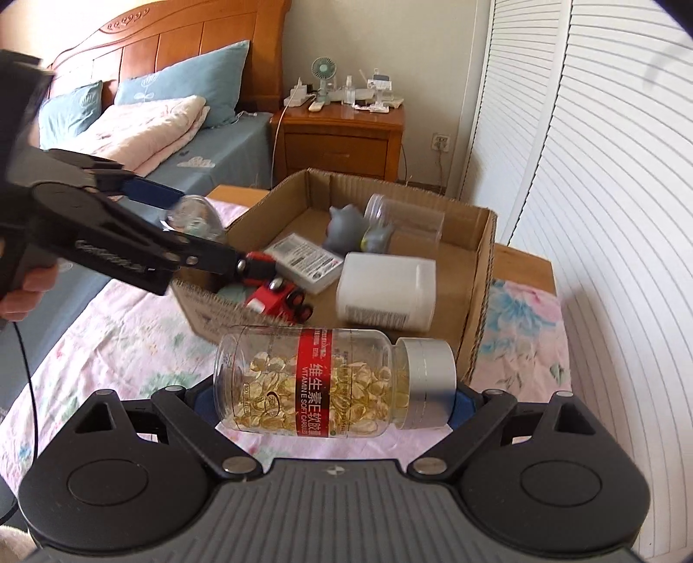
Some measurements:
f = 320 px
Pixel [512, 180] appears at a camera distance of 77.5 cm.
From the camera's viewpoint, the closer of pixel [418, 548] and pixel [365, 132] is pixel [418, 548].
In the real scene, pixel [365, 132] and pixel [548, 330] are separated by 93.3 cm, point to point.
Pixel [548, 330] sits 30.3 cm from the camera.
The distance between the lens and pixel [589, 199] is 38.6 cm.
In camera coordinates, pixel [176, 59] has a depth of 101.3 cm.
